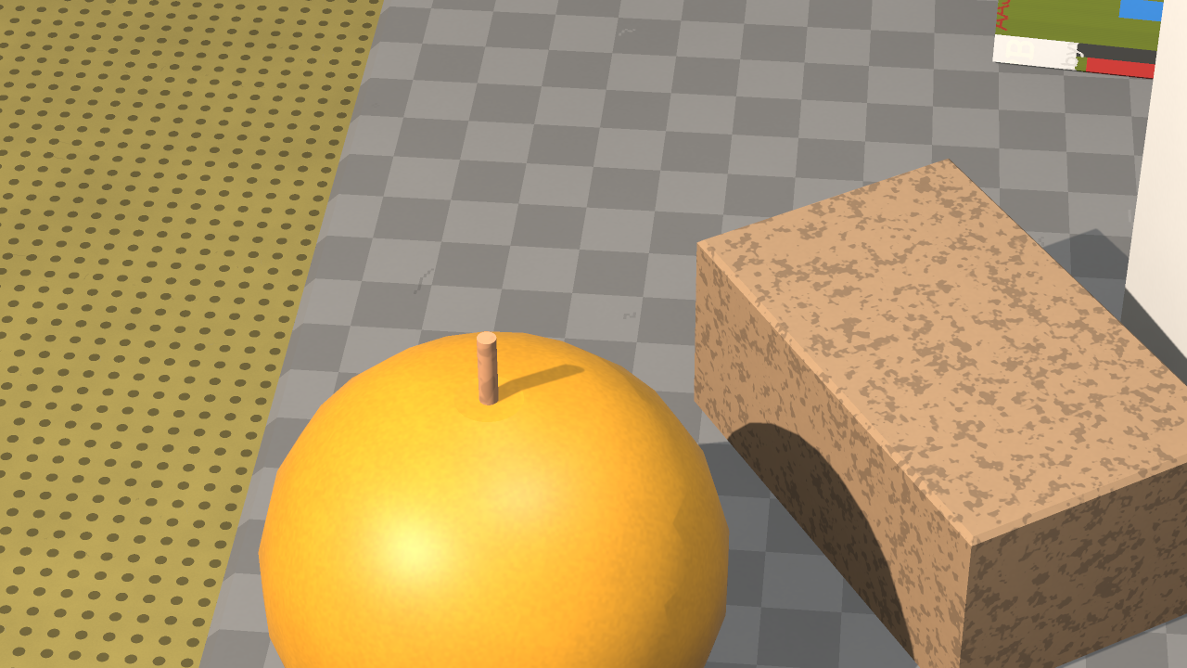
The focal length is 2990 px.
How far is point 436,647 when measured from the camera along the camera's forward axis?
0.372 metres

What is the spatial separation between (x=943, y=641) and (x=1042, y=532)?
0.90 inches

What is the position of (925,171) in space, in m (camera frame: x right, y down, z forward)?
(0.051, -0.025, 0.462)

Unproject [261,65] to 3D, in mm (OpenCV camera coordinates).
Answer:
(-192, -155, 1730)

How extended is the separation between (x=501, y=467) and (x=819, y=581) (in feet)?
0.265

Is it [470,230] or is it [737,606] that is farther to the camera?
[470,230]

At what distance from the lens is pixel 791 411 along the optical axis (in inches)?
17.23

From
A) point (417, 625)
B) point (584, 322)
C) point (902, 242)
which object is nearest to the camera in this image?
point (417, 625)

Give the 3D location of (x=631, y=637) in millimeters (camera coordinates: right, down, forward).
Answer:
(5, 38, 377)

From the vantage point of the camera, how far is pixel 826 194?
0.512 meters

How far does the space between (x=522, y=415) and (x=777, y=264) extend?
0.076 m

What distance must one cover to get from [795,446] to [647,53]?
0.127m

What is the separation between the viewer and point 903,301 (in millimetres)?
437

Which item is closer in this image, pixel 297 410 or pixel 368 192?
pixel 297 410

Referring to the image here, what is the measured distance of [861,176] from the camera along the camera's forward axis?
516 millimetres

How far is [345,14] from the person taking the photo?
1.771 metres

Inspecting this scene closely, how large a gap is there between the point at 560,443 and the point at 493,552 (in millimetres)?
17

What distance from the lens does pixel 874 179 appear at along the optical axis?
0.516 meters

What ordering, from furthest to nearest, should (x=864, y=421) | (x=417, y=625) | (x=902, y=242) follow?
(x=902, y=242), (x=864, y=421), (x=417, y=625)

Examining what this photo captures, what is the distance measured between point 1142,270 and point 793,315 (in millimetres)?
60

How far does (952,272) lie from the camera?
1.452 feet

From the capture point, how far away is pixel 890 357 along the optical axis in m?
0.428
